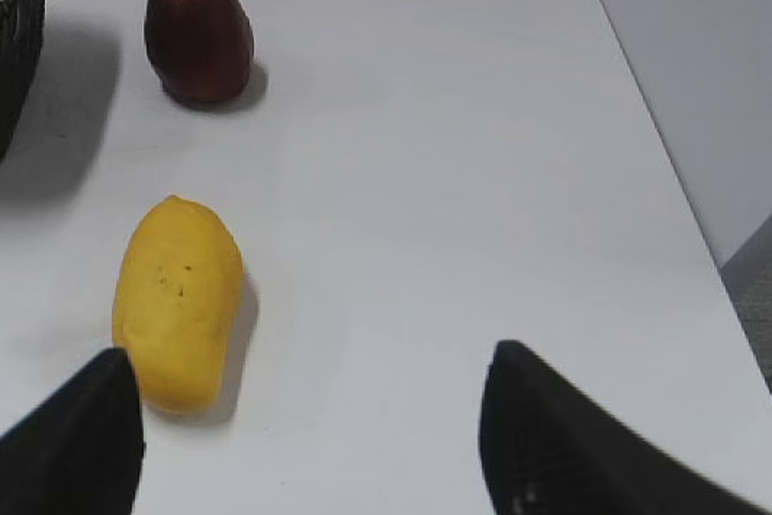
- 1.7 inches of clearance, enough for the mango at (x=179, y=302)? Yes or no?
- no
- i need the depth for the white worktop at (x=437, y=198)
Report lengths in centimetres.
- 45.6 centimetres
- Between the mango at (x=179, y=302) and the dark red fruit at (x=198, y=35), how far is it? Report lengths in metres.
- 0.208 metres
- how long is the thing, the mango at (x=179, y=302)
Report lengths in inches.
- 4.3 inches
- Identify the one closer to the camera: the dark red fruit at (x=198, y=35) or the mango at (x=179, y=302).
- the mango
